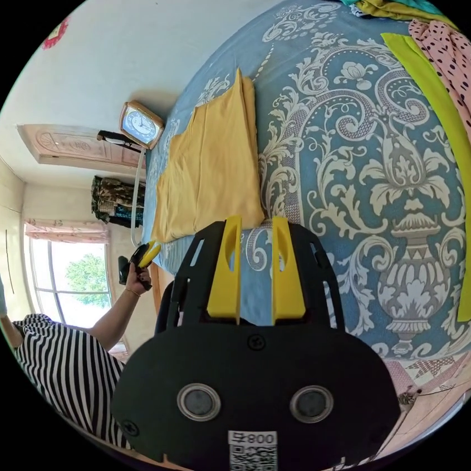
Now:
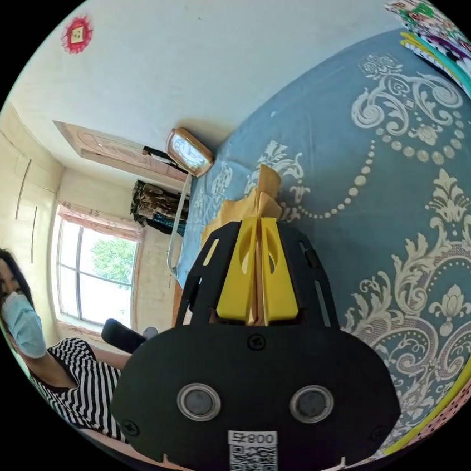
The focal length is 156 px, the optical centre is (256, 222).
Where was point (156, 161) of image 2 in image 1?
[110, 146]
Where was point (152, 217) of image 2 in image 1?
[113, 212]
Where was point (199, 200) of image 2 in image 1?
[154, 167]
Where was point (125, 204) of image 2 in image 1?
[86, 206]
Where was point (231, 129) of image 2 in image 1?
[178, 92]
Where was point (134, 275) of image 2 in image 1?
[108, 280]
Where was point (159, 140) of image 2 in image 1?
[113, 119]
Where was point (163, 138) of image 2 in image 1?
[117, 116]
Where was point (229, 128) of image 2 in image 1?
[176, 92]
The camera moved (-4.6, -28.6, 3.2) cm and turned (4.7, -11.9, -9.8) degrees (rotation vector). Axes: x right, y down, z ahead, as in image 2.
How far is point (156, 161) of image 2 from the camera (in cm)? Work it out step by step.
In image 1: (110, 146)
Lens distortion: too large to triangulate
Estimated depth ≈ 170.4 cm
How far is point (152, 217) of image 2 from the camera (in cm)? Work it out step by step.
In image 1: (113, 212)
Lens distortion: too large to triangulate
Estimated depth ≈ 248.4 cm
